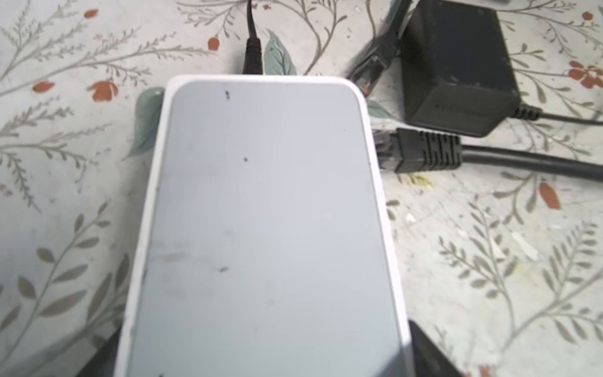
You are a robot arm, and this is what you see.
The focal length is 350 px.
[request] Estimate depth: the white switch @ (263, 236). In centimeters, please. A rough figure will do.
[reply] 10 centimetres
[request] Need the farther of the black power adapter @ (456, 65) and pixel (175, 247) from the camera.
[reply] the black power adapter @ (456, 65)
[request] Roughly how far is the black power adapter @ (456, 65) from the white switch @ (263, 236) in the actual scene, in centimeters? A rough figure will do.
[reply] 10 centimetres
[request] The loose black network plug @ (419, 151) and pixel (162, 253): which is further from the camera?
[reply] the loose black network plug @ (419, 151)
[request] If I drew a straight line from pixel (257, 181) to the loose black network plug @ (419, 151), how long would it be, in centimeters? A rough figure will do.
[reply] 6 centimetres
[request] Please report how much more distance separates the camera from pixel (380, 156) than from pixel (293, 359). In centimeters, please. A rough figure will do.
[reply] 5 centimetres
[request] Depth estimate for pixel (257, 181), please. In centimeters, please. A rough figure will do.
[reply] 10 centimetres
